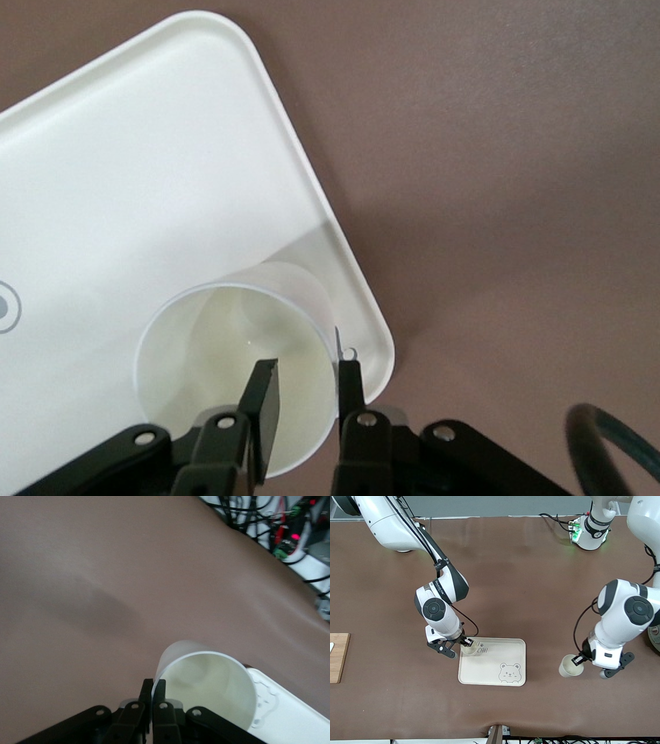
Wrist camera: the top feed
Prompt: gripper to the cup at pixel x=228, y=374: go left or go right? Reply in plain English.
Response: left

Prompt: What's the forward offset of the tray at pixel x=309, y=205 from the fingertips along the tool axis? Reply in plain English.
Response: 3.1 inches ahead.

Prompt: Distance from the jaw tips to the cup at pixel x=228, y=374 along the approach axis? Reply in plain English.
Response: Roughly 2.1 inches.

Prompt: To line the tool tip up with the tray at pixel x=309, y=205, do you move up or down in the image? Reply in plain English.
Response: Nudge it up.

